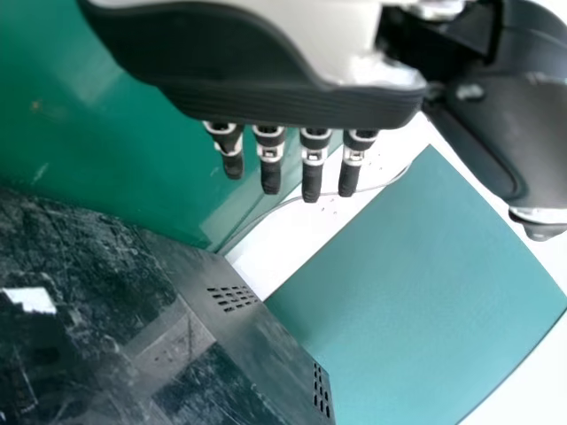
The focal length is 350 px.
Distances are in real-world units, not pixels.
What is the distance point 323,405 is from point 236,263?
32.6cm

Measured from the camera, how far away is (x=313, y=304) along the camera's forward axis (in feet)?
1.98

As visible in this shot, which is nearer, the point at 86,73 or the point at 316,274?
the point at 86,73

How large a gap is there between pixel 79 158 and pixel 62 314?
0.12 m

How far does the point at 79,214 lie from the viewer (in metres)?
0.22

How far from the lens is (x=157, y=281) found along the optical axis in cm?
24.7

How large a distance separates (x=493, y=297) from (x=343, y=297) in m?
0.27

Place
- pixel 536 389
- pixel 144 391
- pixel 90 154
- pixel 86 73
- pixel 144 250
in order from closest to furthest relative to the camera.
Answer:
pixel 144 391
pixel 86 73
pixel 90 154
pixel 144 250
pixel 536 389

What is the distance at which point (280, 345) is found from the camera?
39.4 cm

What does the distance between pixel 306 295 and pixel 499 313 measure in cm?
34.6

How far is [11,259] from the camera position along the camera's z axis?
0.421ft

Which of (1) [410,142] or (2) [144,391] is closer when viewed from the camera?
(2) [144,391]

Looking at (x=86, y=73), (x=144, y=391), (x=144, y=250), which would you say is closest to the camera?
(x=144, y=391)

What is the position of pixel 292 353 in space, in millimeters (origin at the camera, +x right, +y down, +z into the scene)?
(2, 186, 403)

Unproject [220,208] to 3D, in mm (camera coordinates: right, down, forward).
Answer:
(-93, 7, 453)

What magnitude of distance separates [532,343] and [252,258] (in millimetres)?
531

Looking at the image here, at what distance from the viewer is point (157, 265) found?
27.3cm

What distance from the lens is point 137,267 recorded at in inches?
9.28

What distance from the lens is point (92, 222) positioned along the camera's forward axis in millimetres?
227

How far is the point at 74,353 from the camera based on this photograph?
0.12 m

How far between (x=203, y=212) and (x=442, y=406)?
0.53 metres

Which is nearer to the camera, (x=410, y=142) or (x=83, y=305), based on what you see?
(x=83, y=305)

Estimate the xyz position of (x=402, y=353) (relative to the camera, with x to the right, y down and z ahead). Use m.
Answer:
(0.195, 0.264, 0.553)
